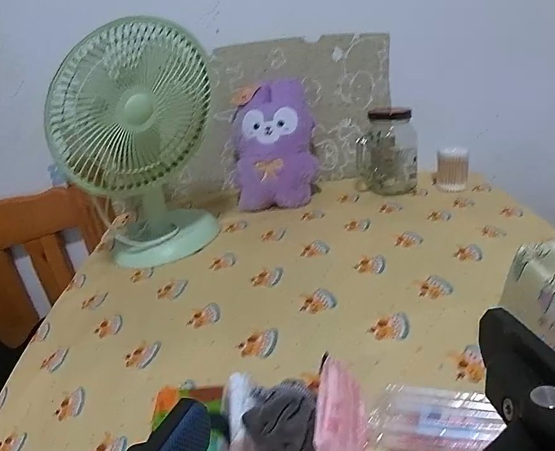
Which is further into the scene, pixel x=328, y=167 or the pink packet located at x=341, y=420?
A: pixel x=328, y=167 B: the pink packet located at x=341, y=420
A
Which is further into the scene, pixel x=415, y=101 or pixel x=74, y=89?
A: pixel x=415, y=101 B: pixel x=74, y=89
A
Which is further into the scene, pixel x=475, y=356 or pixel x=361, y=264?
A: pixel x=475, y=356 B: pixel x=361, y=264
B
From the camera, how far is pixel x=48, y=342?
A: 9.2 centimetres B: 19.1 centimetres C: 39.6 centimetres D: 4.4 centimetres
C
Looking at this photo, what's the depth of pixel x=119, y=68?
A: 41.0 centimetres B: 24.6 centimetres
A
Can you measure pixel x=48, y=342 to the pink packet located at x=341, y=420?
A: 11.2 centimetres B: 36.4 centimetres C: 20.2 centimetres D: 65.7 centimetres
B
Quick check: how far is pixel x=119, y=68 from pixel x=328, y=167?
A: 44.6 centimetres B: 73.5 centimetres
A
